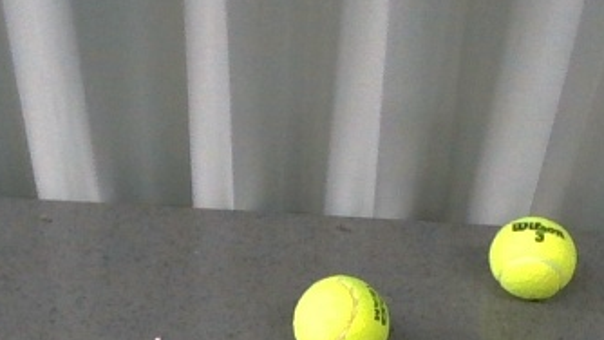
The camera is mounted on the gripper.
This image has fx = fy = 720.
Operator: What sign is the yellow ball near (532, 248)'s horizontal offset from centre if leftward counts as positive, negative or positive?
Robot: Negative
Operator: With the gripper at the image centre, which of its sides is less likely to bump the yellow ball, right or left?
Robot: Left
